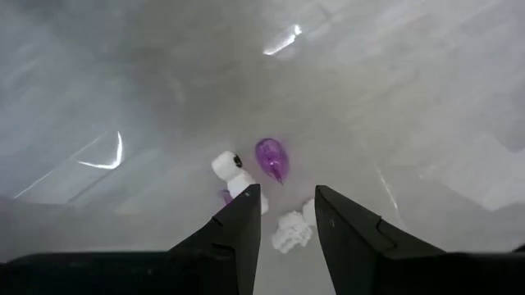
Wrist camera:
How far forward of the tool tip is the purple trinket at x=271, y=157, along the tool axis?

1.2in

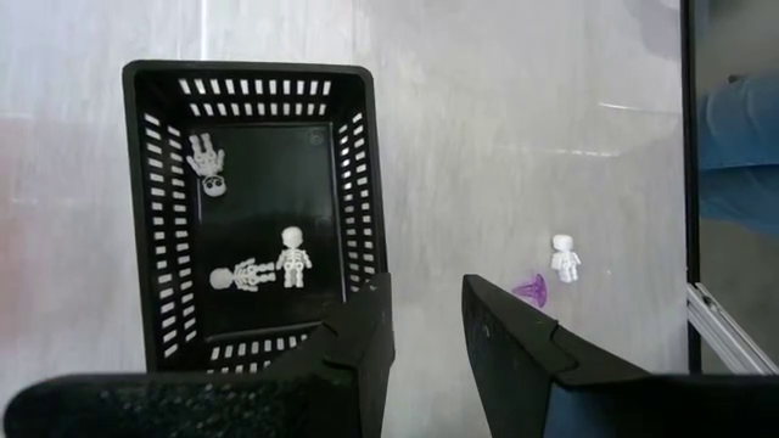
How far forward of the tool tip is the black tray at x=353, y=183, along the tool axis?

4.7in

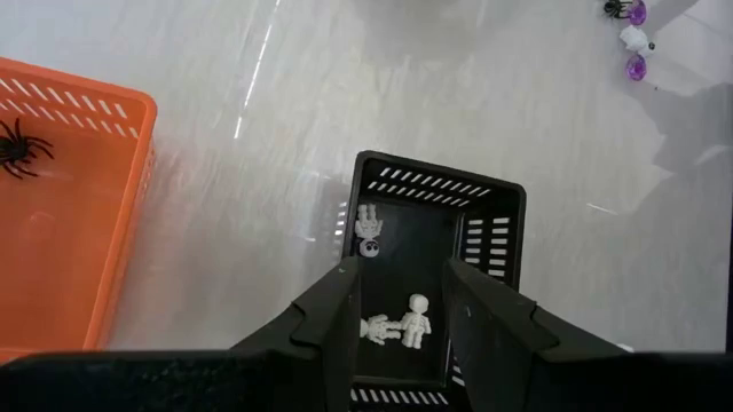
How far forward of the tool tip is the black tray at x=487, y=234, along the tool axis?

5.3in

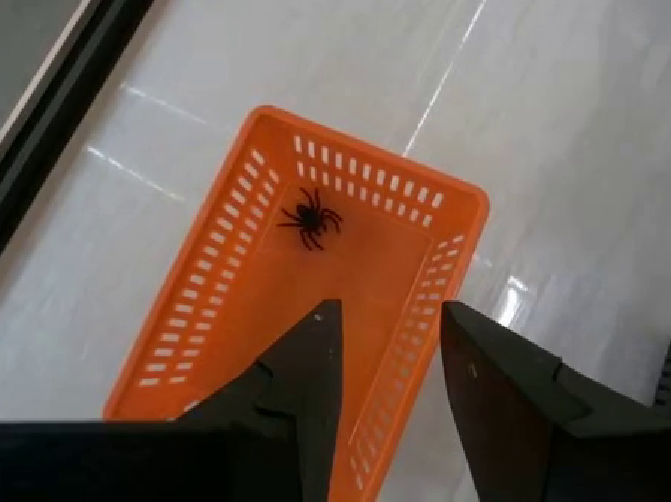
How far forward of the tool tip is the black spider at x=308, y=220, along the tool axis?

5.9in

